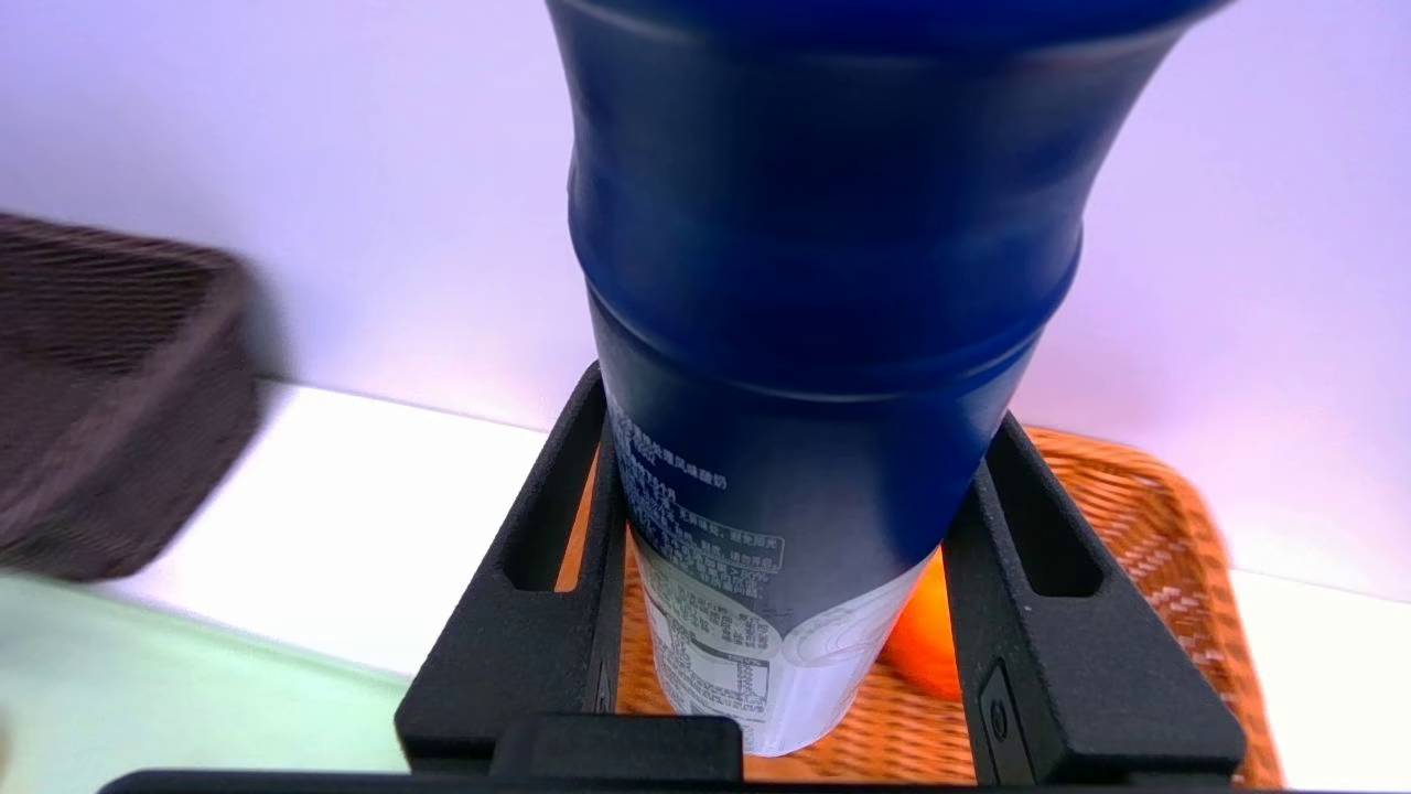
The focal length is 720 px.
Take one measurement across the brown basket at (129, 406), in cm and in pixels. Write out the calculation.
Real size ≈ 19.0 cm
Edges: (128, 236), (128, 572)
Size in the image = 572 − 236 = 336 px
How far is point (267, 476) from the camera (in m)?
0.43
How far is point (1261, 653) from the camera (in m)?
0.37
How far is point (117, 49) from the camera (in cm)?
32.1
